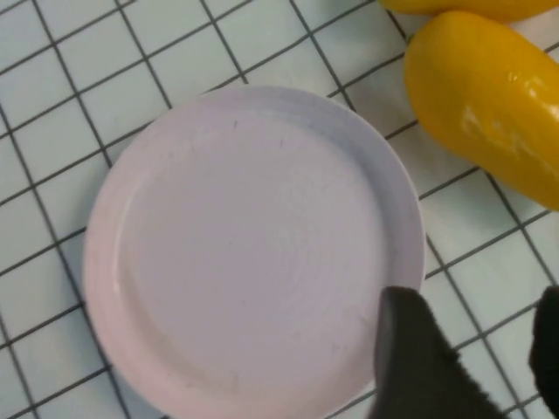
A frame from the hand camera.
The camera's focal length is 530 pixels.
Operator: I want to know how far the pale pink plate at [245, 245] is from the camera. Report lengths in cm. Just the number.
Robot: 31.4
Operator: Calculate the distance from the pale pink plate at [245, 245] to point [334, 169]. Report lengths in cm. Just the number.
Robot: 7.0
Operator: How far off is point [327, 209] from whoever took this picture (cm)? Just the number.
Robot: 31.2
Operator: Let me know the depth of point [420, 90]. Report lengths in cm. Just the number.
Robot: 28.5
Operator: Work out whether point [397, 348] or point [231, 268] is the more distant one.
Robot: point [231, 268]
Operator: So how far is point [327, 209] from point [500, 86] (cm)? Just the number.
Robot: 11.2
